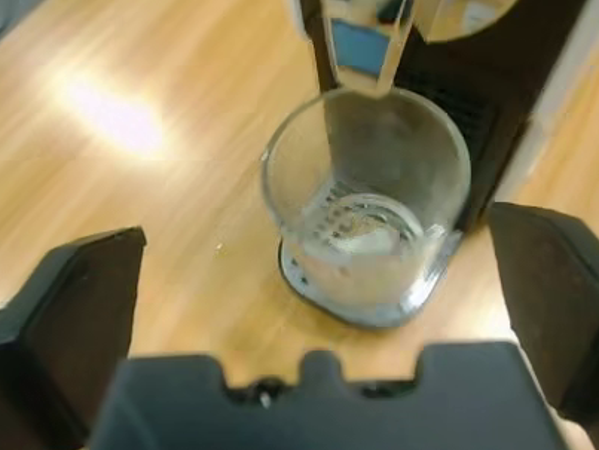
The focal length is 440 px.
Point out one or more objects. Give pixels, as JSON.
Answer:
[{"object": "glass", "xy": [369, 193]}]

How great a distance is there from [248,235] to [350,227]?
72 mm

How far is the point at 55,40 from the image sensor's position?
0.37 meters

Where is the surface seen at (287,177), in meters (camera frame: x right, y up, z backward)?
(-0.005, 0.019, -0.177)

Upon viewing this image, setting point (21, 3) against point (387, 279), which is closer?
point (387, 279)

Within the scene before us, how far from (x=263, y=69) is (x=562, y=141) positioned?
20.6 centimetres

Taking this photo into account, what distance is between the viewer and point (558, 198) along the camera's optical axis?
25.3 cm

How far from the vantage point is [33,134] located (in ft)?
1.09

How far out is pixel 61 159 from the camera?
12.49 inches

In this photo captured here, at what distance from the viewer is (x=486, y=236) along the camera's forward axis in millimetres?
249

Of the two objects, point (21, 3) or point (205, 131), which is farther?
point (21, 3)

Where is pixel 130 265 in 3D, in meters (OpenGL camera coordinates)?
(-0.042, -0.010, -0.110)

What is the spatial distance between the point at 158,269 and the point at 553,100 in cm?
21.9

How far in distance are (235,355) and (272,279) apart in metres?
0.05

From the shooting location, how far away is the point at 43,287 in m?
0.08

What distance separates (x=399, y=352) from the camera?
0.23 meters

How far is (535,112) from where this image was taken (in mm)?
148

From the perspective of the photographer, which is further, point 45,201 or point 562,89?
point 45,201
